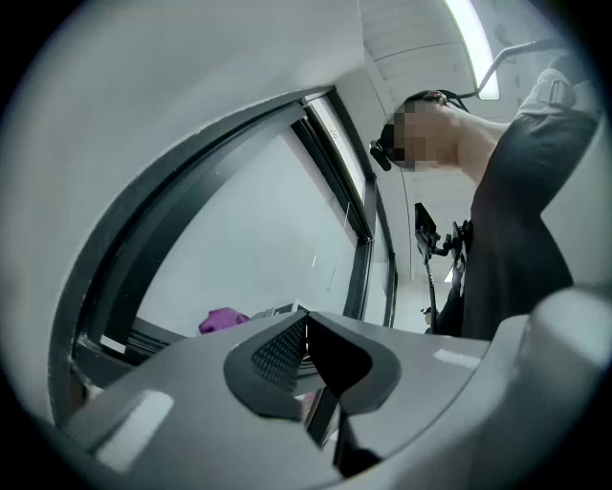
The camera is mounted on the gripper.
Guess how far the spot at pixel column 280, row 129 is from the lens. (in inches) It's about 12.2 in away.
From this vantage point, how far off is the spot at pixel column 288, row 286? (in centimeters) Roughly 43.2 cm.
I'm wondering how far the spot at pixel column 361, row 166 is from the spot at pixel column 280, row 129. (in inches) Just about 47.5 in.
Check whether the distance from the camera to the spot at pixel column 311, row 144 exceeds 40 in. No.
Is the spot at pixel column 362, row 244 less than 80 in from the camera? Yes.
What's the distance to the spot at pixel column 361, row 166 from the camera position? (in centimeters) Somewhere near 124.6 cm.
